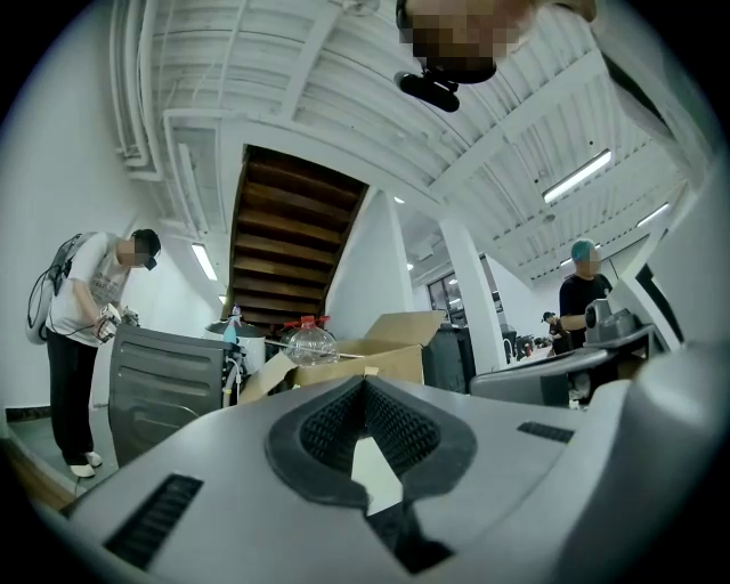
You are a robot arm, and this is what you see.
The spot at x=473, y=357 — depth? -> 142 centimeters
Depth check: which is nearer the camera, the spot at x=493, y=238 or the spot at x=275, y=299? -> The spot at x=275, y=299
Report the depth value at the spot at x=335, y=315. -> 233 centimeters
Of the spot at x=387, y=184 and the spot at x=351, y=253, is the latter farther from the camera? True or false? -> True
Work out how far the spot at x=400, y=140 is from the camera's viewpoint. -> 132 centimeters
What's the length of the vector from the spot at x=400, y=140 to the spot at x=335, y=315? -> 218 centimeters
